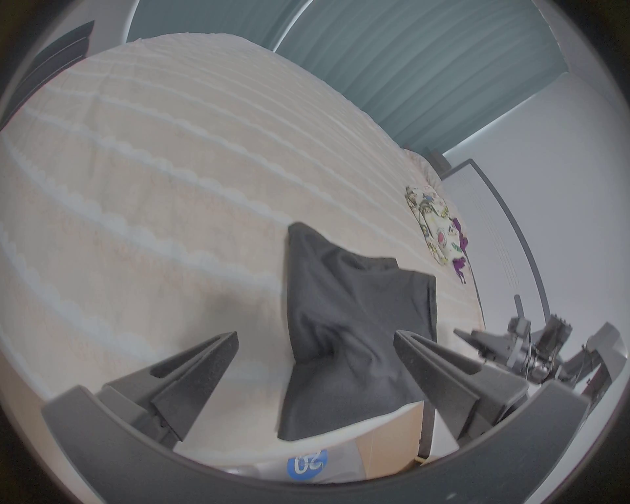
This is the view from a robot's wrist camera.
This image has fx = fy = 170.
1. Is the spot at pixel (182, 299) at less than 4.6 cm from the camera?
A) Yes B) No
B)
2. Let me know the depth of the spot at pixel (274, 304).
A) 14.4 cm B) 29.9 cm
A)
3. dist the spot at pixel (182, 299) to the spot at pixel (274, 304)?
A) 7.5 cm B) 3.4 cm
A)
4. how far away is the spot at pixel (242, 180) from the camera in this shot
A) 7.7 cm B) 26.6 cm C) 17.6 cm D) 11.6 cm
C)
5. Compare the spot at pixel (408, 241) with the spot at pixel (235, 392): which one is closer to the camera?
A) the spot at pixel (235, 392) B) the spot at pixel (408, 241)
A)
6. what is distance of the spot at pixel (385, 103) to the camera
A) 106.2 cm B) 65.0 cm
A)
